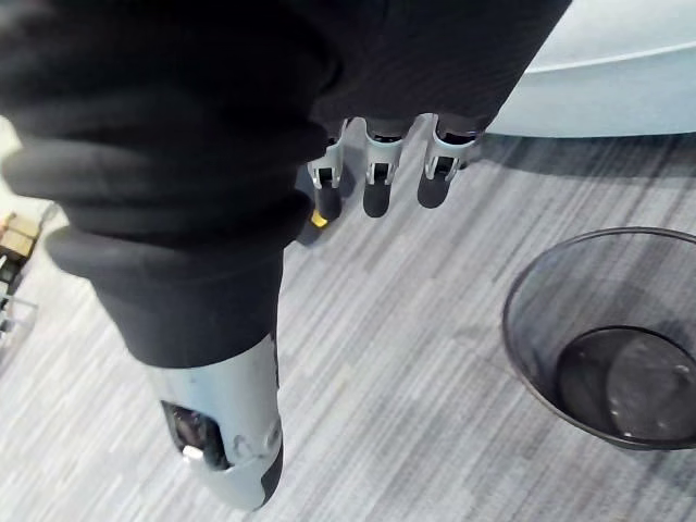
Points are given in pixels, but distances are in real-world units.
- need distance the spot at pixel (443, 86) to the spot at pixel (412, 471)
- roughly 0.668 meters
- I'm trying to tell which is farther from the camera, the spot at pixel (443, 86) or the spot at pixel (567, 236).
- the spot at pixel (567, 236)
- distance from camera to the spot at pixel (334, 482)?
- roughly 0.664 meters
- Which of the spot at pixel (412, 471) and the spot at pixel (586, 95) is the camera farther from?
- the spot at pixel (412, 471)
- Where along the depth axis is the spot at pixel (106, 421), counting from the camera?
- roughly 1.346 meters
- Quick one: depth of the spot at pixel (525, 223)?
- roughly 0.688 meters
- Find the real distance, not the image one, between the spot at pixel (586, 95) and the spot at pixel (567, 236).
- roughly 0.277 meters
